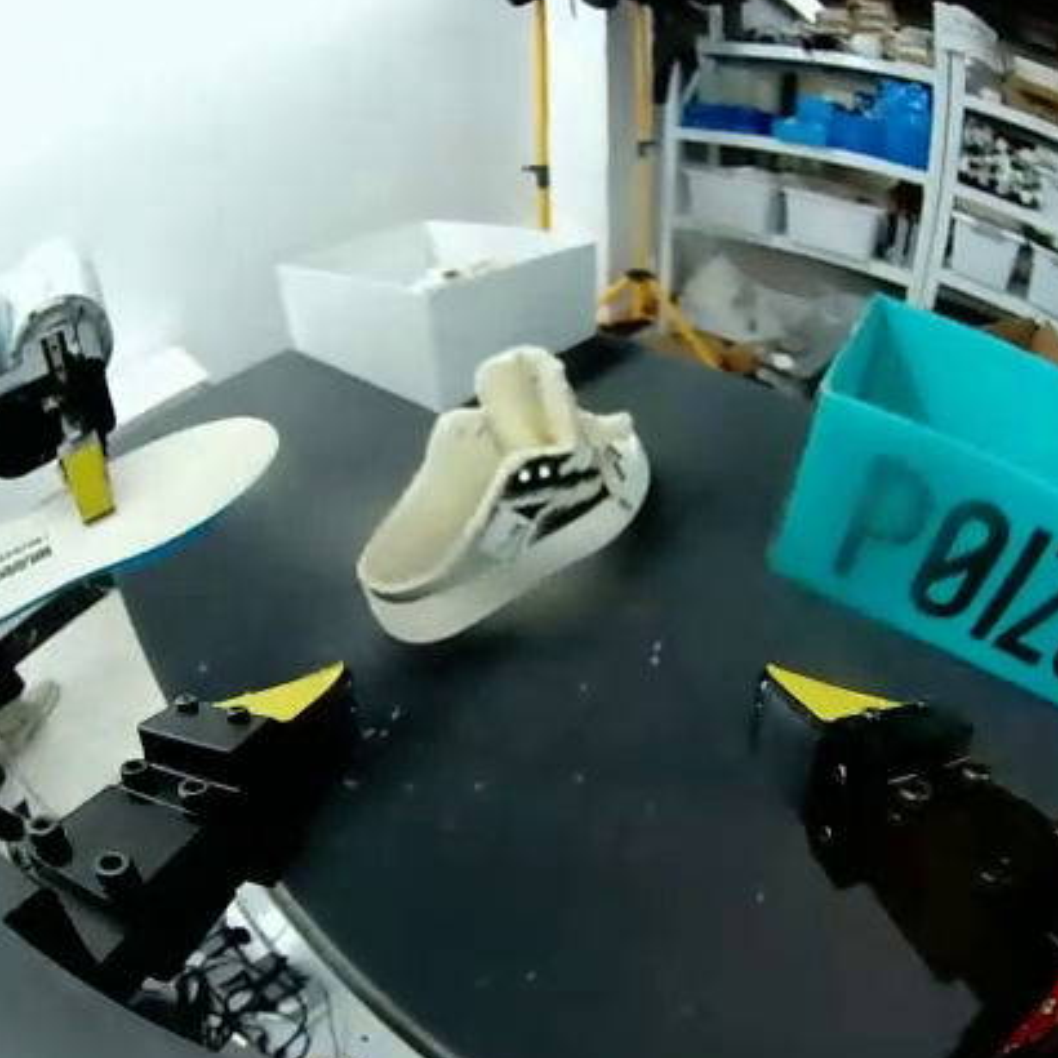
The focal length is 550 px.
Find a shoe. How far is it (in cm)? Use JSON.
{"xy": [532, 481], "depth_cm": 35.6}
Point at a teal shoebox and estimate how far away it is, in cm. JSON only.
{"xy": [984, 501], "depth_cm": 25.5}
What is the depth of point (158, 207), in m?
1.029
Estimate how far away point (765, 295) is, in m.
2.246
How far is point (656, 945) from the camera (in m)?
0.194
